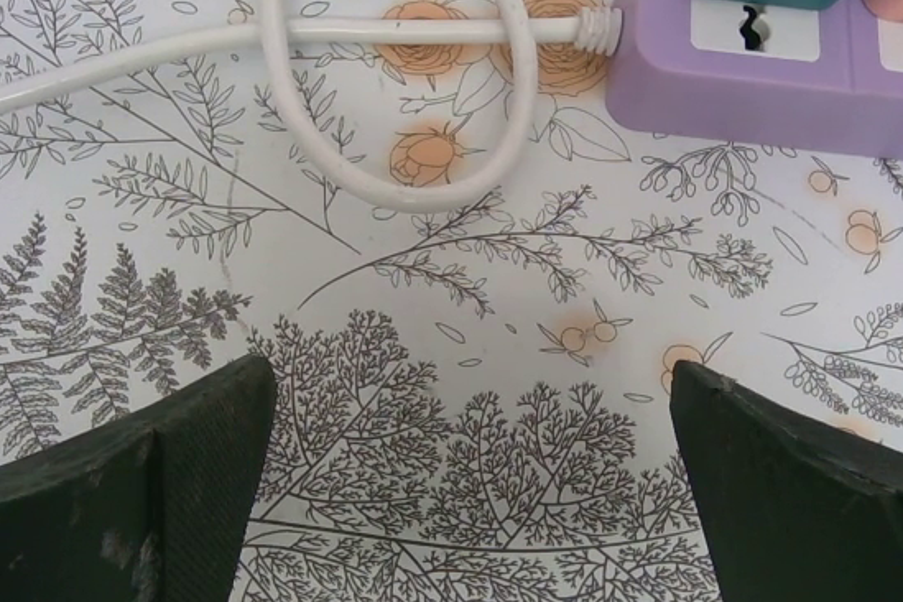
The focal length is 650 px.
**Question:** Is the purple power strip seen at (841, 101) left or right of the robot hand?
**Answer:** Going by the photo, right.

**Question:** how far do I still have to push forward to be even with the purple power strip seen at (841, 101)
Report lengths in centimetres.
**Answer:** Estimated 7cm.

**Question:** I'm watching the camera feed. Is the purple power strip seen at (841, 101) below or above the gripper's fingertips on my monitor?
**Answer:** The purple power strip seen at (841, 101) appears above the gripper's fingertips in the 2D image.

